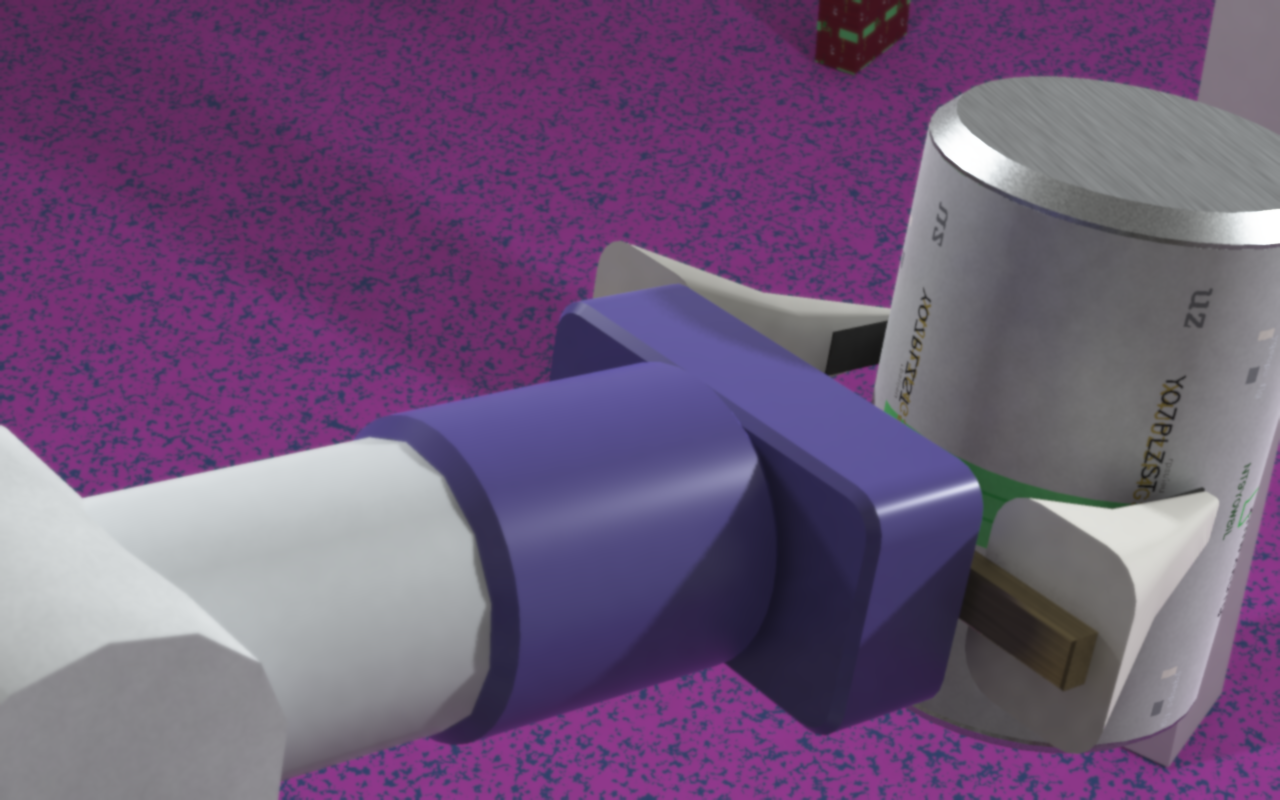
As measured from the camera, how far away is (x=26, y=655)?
284 mm

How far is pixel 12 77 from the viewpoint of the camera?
273.0 cm

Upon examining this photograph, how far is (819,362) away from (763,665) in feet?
0.297

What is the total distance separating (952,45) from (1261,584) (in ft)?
3.175

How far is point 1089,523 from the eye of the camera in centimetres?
37.6

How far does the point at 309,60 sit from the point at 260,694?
252.4cm

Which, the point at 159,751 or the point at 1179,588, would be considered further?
the point at 1179,588

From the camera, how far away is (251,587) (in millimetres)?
321

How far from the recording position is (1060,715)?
37.9 centimetres

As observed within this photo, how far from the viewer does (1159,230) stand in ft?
1.300

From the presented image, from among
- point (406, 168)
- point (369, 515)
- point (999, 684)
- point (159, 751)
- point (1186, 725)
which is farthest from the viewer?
point (406, 168)

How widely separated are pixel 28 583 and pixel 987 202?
0.609 ft

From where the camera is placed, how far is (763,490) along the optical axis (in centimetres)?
37.2

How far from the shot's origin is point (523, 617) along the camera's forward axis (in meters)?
0.344

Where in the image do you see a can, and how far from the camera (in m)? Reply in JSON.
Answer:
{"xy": [1094, 338], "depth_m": 0.405}

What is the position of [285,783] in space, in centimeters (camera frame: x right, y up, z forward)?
(-27.7, -30.0, 186.6)

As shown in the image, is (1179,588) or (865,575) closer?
(865,575)

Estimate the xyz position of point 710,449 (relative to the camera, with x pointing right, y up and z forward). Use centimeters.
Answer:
(1.1, -0.8, 36.9)
